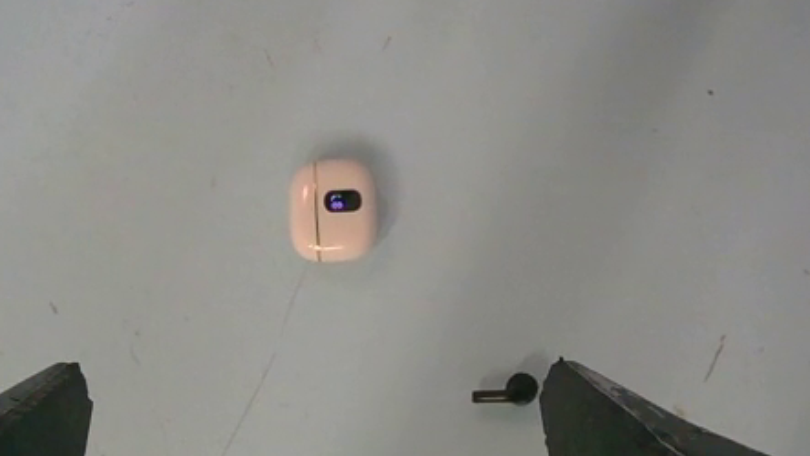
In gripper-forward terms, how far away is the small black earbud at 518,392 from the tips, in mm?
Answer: 118 mm
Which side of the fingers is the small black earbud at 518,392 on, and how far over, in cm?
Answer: right 9.6 cm
